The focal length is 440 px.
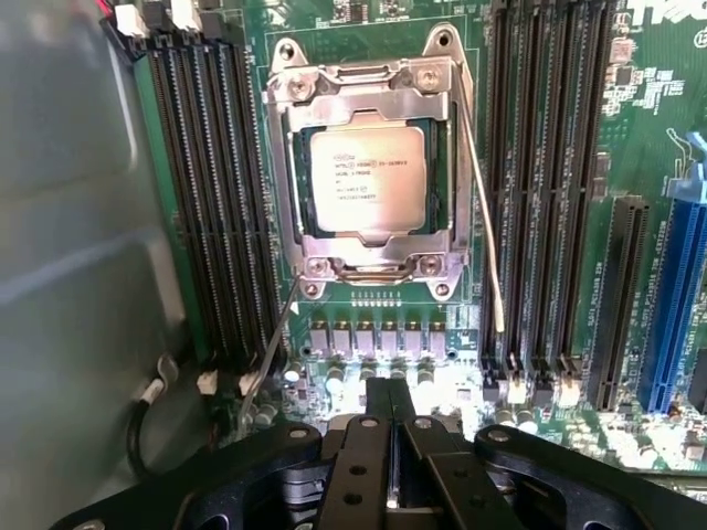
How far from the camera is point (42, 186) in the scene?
5.22 inches

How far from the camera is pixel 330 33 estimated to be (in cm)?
15.6

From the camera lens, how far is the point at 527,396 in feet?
0.65

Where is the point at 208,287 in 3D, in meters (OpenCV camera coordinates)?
(-0.066, 0.008, 0.199)

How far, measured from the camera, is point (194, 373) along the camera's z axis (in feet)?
0.71

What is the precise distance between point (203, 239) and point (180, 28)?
0.08 metres

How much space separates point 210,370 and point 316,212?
0.299 ft

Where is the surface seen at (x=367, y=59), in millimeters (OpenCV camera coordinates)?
(5, -77, 157)

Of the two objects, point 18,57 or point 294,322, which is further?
point 294,322

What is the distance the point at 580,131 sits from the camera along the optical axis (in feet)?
0.50

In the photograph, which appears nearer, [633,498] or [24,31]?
[633,498]

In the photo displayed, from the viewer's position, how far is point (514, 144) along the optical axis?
157 mm

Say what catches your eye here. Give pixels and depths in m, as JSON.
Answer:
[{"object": "cpu", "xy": [367, 177], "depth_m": 0.164}]

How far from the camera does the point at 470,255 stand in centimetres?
17.6

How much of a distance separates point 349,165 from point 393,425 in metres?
0.10

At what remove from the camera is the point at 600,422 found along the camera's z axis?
0.647 feet

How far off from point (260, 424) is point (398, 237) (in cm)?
12.4

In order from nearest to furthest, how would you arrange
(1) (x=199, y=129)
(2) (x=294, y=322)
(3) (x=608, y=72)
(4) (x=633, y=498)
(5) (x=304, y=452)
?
(4) (x=633, y=498) < (5) (x=304, y=452) < (3) (x=608, y=72) < (1) (x=199, y=129) < (2) (x=294, y=322)
